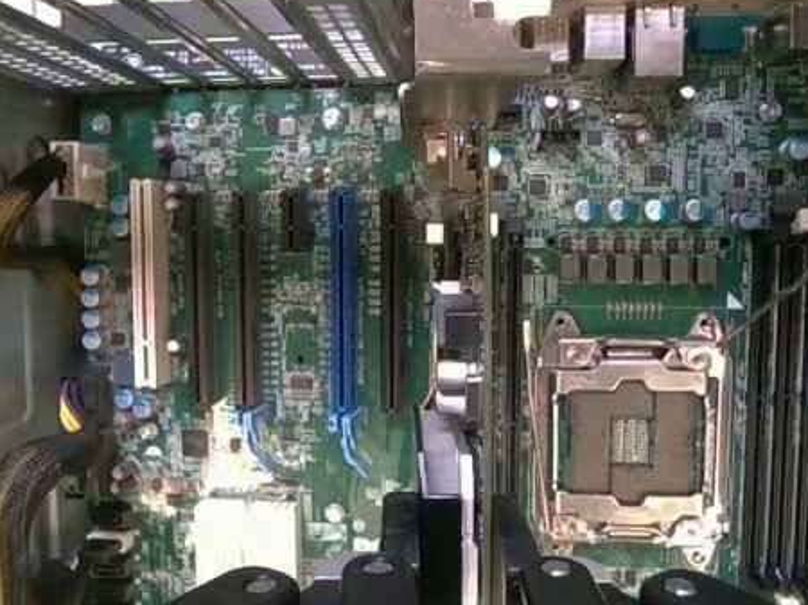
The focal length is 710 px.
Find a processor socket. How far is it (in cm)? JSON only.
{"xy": [634, 408], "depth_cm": 27.9}
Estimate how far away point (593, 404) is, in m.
0.281
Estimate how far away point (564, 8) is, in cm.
24.9
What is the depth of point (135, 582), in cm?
31.2
